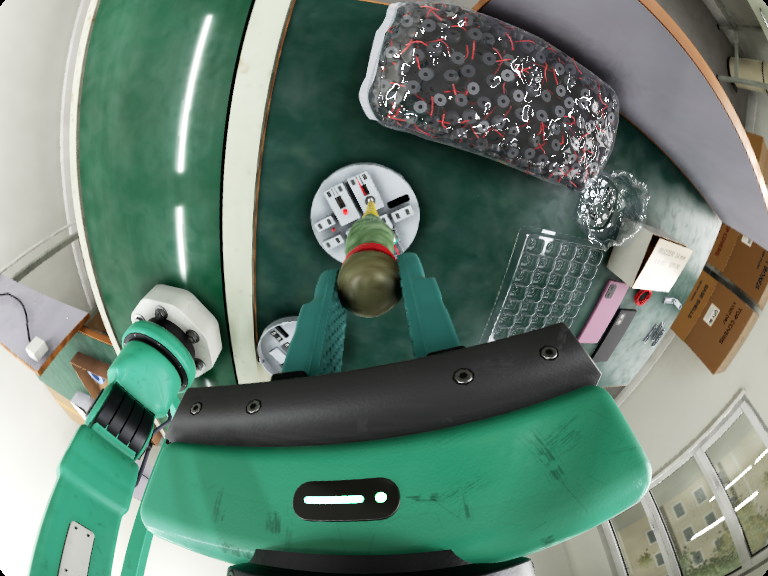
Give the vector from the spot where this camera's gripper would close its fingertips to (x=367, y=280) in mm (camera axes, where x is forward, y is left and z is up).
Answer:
(-27, 1, -2)

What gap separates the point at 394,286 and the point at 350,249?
0.155 feet

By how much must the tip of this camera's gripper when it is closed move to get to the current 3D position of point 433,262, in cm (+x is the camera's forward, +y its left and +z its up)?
(22.9, -7.3, 2.9)

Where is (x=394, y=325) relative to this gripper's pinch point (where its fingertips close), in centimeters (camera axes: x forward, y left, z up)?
(28.2, -2.3, -6.3)

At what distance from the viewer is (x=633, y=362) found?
56.0 centimetres

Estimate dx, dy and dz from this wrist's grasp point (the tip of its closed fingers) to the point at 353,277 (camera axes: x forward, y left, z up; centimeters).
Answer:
(-2.6, 0.7, -0.1)

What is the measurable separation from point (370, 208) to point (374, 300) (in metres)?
0.15

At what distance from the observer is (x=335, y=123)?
0.931ft

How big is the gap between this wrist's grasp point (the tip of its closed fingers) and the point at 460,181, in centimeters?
23.5

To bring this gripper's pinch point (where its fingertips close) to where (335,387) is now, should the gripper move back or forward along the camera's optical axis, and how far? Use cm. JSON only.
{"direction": "back", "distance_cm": 8.9}

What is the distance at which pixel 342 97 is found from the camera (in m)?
0.27

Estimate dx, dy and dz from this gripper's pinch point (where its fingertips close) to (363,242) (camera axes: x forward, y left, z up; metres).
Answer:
(0.007, 0.005, 0.020)

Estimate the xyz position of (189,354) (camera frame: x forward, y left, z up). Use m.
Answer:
(0.351, 0.289, -0.099)

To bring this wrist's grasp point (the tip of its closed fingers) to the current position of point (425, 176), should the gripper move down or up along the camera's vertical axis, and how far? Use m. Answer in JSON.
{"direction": "up", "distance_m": 0.127}

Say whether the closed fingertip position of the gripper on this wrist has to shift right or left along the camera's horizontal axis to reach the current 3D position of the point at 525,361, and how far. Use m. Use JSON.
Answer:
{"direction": "right", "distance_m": 0.038}

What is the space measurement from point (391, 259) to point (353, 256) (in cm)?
1.8

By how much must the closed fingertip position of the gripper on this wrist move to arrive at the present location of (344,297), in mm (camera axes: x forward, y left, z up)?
(-21, 12, -10)

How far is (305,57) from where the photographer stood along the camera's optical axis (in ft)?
0.78

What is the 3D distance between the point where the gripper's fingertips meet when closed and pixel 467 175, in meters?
0.24

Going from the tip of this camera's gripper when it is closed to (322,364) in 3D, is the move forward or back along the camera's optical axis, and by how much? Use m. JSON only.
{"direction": "back", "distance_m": 0.060}
